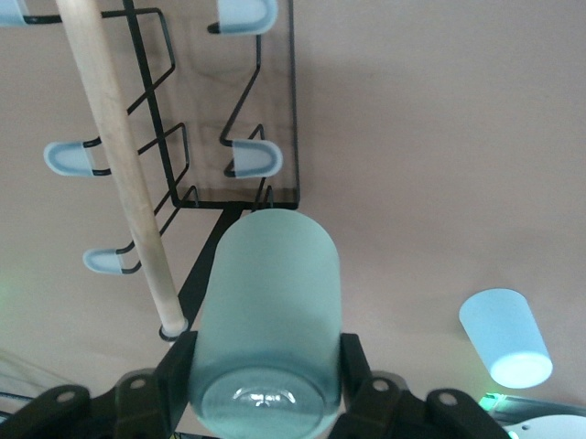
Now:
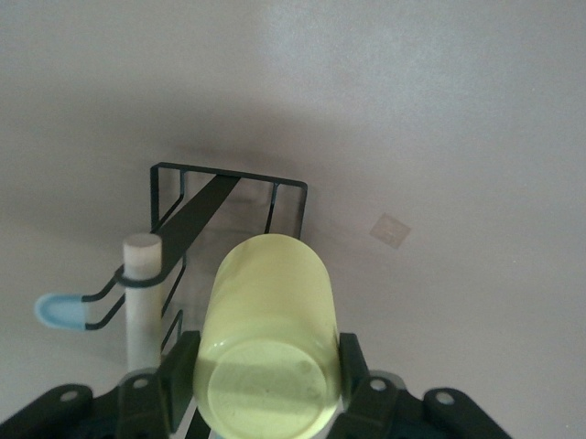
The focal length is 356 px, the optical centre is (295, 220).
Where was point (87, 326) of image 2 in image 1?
[22, 19]
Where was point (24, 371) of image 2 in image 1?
[57, 225]
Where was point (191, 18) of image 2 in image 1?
out of view
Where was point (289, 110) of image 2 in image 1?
out of view
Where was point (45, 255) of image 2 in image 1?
[35, 88]
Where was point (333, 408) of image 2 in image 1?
moved
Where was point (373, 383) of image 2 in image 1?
on the gripper
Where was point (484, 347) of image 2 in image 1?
[525, 120]
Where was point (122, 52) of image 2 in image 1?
out of view
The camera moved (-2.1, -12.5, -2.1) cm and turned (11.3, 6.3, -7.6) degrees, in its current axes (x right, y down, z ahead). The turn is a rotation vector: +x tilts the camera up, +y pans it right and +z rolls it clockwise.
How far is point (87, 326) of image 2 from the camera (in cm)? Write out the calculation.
Same point in image 1: (22, 19)
Lens distortion: small
Without the rotation = (22, 19) rotated by (-11.3, -6.3, 7.6) degrees = (11, 55)
Disparity in y = 55 - 326 = -271 px
Pixels from centre = 55 - 220 = -165 px
Depth = (focal length * move down - pixels from centre * move ahead) / disparity = (356 * (-12.5) - (-165) * (-2.1)) / (-271) = (-4450 - 346.5) / (-271) = -4796.5 / (-271) = 17.7 cm
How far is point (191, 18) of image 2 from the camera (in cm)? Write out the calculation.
Same point in image 1: out of view, so can't triangulate
Depth by eye ~ 26.0 cm
